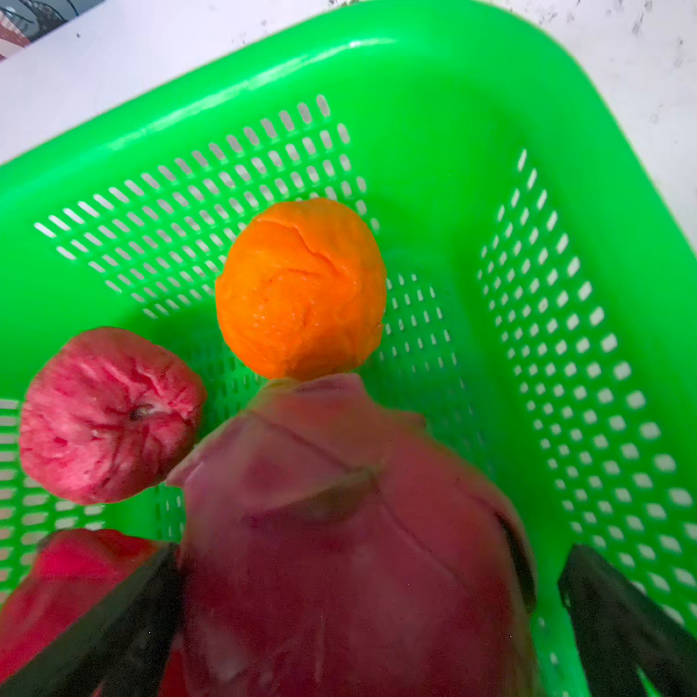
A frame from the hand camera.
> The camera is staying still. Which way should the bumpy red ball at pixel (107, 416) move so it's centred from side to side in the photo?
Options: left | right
right
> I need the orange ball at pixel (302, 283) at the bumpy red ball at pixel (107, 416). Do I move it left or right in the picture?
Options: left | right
left
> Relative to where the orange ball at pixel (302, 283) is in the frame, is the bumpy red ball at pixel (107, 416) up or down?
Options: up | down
down
